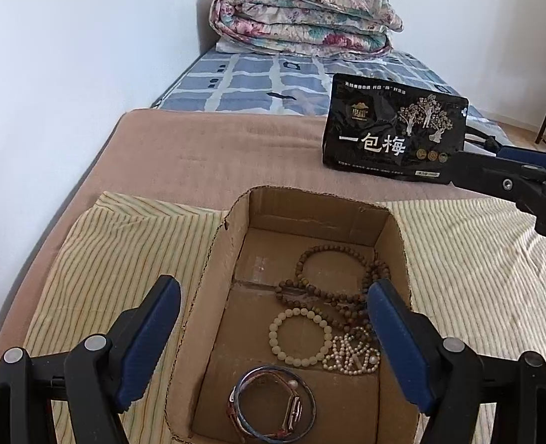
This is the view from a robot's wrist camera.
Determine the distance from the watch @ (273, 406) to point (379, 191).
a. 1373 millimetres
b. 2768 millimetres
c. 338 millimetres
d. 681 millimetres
c
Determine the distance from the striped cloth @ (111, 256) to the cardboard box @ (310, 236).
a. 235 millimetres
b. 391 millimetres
a
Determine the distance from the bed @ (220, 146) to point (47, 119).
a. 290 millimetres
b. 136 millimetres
a
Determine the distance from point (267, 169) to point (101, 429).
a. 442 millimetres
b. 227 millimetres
a
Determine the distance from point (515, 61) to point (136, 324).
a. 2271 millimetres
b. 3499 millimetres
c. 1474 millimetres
a
